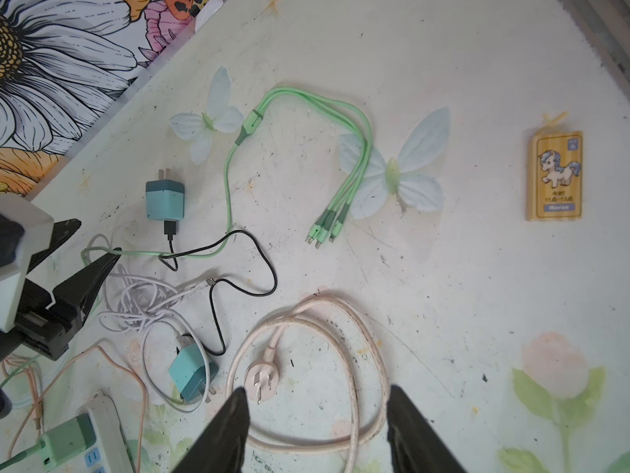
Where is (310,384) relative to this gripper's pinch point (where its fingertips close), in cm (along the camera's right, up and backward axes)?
(-0.5, -9.0, -17.8)

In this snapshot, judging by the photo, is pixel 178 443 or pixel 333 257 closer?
pixel 333 257

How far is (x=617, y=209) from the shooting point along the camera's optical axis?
19.2cm

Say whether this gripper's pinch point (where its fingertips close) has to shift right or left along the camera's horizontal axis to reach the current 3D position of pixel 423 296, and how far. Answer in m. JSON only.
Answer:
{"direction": "right", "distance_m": 0.098}

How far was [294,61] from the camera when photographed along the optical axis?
0.993ft

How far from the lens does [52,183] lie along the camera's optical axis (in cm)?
46.5

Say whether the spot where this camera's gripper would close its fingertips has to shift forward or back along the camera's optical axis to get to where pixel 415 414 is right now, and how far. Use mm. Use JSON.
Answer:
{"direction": "back", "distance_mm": 18}

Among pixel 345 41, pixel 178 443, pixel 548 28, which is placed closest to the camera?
pixel 548 28

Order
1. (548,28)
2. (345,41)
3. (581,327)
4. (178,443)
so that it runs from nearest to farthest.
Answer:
(581,327)
(548,28)
(345,41)
(178,443)

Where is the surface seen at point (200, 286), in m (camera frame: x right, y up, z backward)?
(-0.137, -0.056, -0.314)

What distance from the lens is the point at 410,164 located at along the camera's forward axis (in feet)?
0.816

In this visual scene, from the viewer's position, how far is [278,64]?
12.20 inches

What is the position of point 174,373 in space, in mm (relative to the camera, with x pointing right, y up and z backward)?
(-165, -150, -305)

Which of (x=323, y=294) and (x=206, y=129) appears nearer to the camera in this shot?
(x=323, y=294)

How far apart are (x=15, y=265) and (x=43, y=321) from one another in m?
0.063

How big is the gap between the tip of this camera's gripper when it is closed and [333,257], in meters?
0.183

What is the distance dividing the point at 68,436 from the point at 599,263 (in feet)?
1.894

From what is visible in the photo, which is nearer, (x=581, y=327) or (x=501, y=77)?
(x=581, y=327)

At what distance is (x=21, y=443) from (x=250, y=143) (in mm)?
653

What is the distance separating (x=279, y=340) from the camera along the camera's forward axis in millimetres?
287

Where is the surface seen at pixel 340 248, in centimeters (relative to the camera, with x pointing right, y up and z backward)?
(2.6, -1.3, -26.8)

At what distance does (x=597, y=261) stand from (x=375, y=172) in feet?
0.592

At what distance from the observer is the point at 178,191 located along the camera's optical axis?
0.339 m

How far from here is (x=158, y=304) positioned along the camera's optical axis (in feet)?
1.107

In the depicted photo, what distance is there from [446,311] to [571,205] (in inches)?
4.52

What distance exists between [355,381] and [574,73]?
30.0cm

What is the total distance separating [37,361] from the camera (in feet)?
1.494
